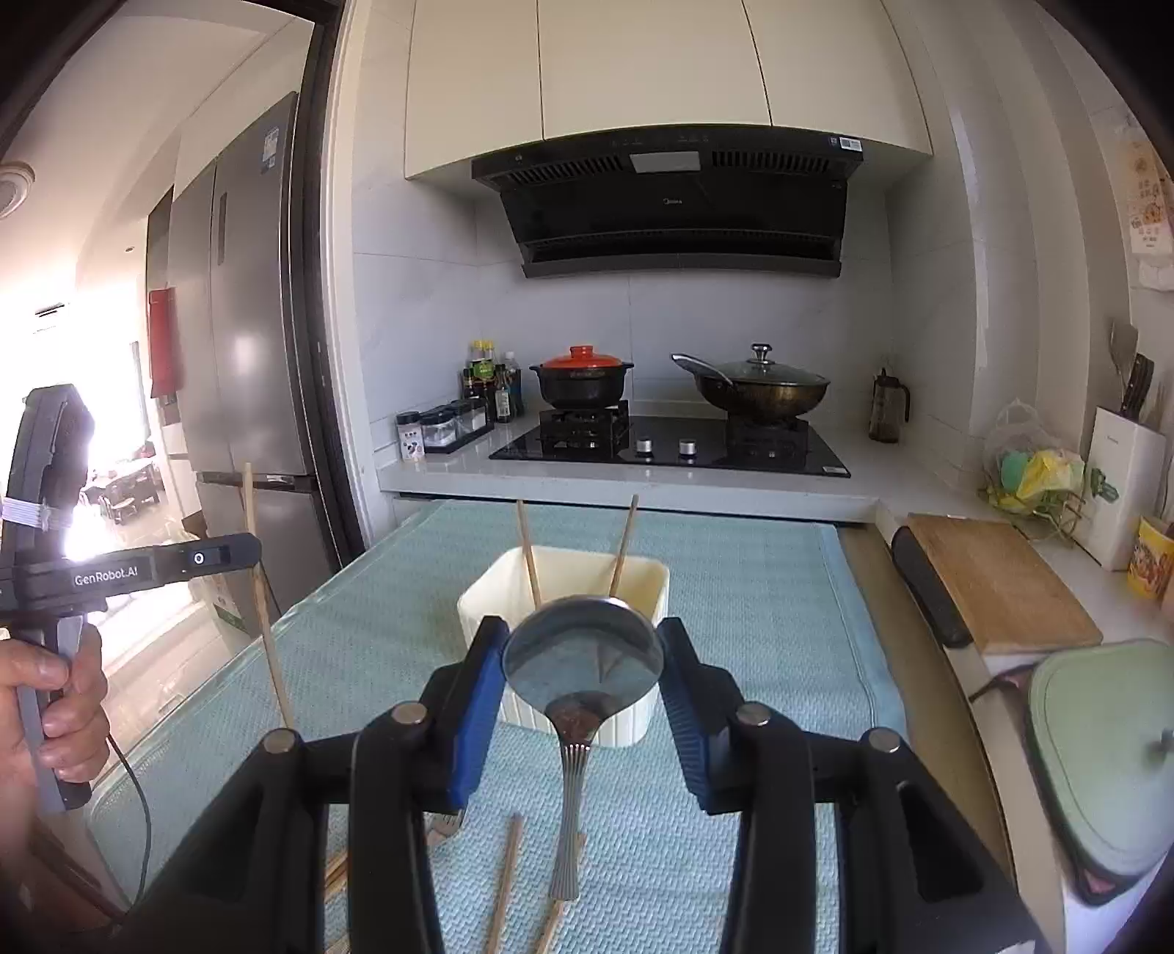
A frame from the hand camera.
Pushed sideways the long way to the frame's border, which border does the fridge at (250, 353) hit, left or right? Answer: Right.
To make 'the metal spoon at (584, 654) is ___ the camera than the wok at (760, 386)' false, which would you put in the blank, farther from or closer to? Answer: Farther from.
